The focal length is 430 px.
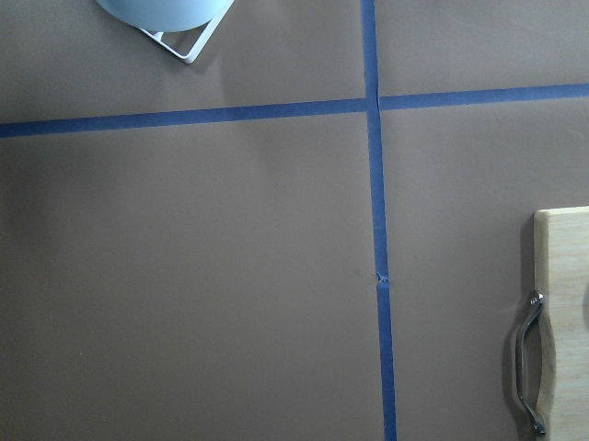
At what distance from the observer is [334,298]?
13.00 inches

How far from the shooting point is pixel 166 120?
314 mm

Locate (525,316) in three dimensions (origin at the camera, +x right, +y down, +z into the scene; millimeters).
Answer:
(181, 74, 336)

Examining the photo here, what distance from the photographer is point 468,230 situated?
1.077ft

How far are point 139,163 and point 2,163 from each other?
10.0 centimetres

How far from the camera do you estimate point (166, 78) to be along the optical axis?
1.019 feet

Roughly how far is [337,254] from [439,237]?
0.08 meters

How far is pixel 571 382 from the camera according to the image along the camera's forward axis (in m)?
0.33

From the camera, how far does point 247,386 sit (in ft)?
1.10

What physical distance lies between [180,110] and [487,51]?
0.755 feet

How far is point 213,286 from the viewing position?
0.33m

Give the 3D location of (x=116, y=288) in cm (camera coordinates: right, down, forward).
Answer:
(-13.5, 4.9, 32.4)

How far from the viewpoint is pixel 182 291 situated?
1.070ft

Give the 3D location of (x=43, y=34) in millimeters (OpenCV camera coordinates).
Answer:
(-180, -135, 305)

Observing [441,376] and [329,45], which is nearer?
[329,45]

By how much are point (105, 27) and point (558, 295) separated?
0.39 m

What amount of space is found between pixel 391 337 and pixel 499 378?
0.09 metres

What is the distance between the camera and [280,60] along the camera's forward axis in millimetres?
312

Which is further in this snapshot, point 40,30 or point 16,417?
point 16,417

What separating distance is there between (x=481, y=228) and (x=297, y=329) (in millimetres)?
162
